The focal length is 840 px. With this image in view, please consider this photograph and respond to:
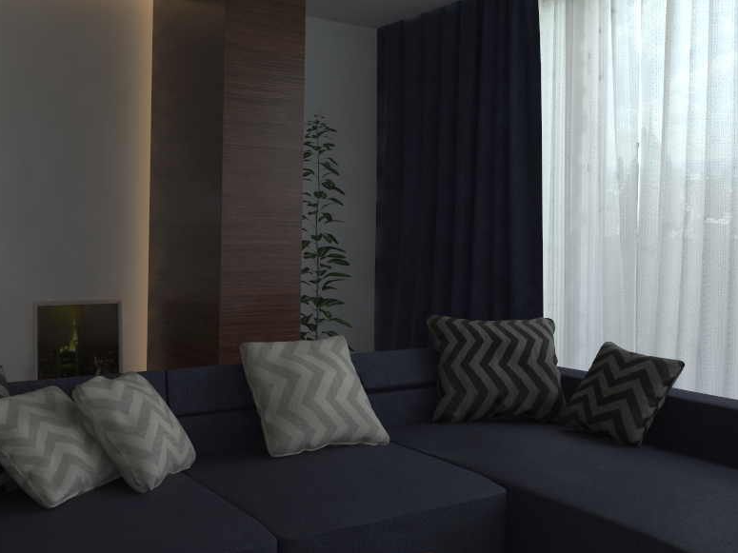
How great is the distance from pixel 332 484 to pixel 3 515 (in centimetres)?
94

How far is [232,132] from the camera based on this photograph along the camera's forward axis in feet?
13.7

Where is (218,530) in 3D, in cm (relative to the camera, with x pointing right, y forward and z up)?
(-40, 231, -68)

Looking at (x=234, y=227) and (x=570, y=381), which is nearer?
(x=570, y=381)

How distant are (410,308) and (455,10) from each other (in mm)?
1945

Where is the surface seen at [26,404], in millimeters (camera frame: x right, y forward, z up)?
(-1020, 2559, -381)

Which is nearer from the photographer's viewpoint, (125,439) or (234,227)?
(125,439)

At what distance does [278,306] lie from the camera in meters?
4.36

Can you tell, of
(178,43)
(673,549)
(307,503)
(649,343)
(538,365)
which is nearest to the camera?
(673,549)

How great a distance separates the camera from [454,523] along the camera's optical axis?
8.54 ft

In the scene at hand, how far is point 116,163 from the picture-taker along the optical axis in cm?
502

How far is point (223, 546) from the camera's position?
7.26ft

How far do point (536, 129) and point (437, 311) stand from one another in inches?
52.9

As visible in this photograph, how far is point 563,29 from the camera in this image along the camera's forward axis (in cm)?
454

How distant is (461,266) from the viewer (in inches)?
201

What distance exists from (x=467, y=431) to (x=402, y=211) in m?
2.58

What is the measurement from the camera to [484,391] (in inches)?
140

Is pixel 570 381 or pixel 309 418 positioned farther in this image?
pixel 570 381

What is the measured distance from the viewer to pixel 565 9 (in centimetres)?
454

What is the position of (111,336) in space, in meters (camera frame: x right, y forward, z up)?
(-1.52, 5.04, -0.35)

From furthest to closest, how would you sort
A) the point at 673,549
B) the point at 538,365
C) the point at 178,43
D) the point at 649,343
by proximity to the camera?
the point at 178,43
the point at 649,343
the point at 538,365
the point at 673,549

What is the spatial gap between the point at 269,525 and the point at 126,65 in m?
3.48

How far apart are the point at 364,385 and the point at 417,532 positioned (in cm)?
104
